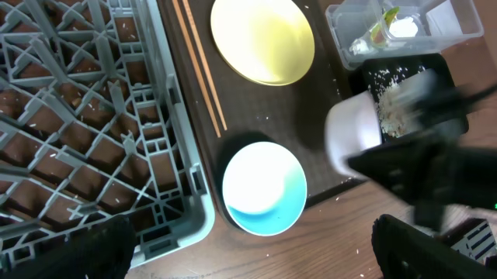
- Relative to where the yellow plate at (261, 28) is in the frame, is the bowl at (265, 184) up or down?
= down
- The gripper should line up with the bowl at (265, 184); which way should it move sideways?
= right
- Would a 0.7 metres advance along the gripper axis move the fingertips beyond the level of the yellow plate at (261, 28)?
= Yep
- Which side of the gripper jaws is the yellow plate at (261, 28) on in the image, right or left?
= right
